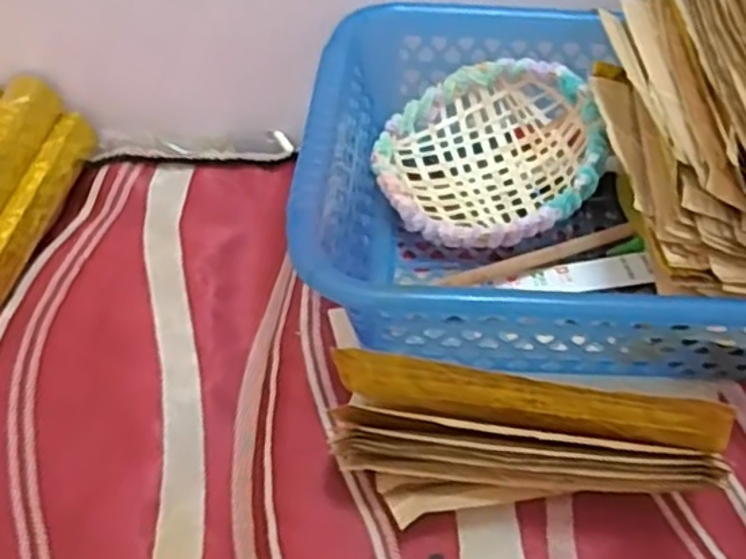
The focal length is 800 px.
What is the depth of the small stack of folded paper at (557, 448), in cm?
31.2
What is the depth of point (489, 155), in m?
0.441
